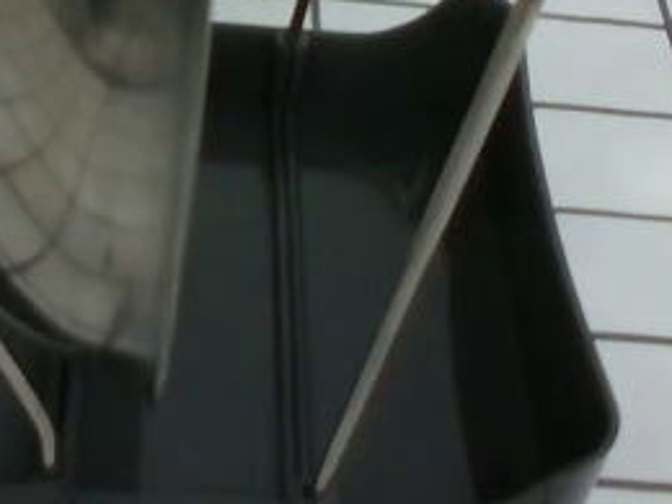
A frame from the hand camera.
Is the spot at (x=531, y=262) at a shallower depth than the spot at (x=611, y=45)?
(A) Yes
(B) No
A

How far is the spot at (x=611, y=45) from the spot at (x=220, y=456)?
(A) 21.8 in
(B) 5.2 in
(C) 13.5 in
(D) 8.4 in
D

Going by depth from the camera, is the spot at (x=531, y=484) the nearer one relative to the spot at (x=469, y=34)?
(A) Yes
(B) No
A

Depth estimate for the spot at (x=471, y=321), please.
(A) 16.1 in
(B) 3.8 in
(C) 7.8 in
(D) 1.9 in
A

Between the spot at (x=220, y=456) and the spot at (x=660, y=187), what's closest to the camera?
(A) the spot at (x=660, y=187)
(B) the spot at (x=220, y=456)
B

